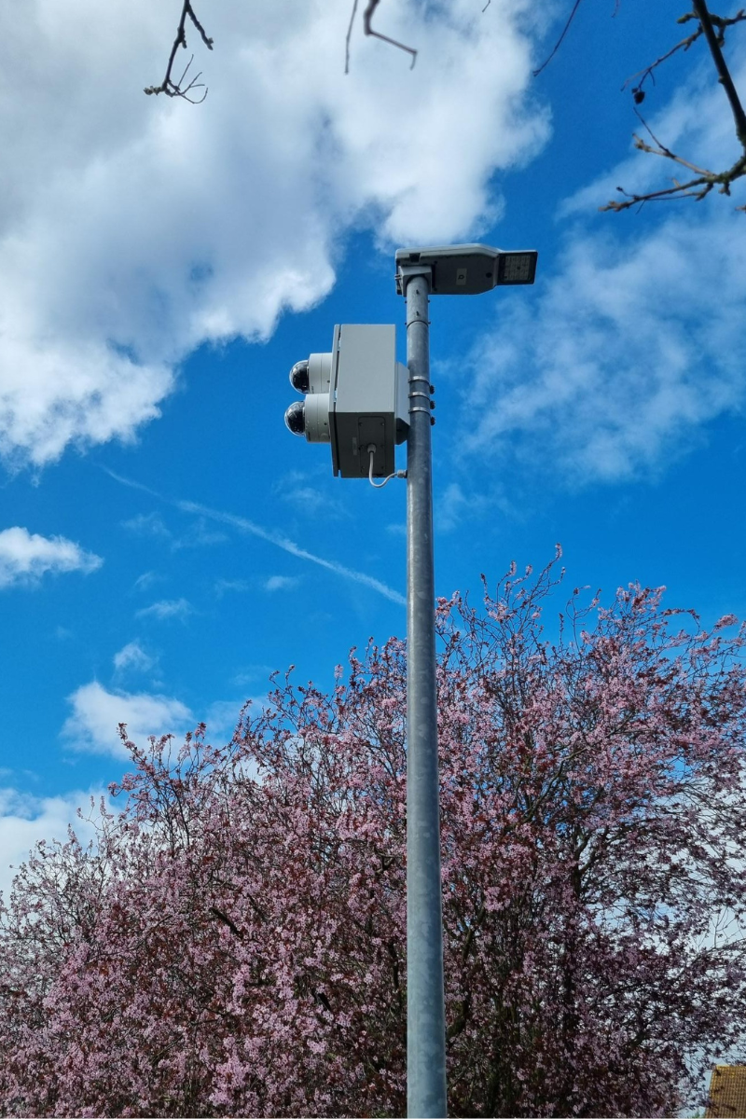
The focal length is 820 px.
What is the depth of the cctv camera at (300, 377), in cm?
412.1
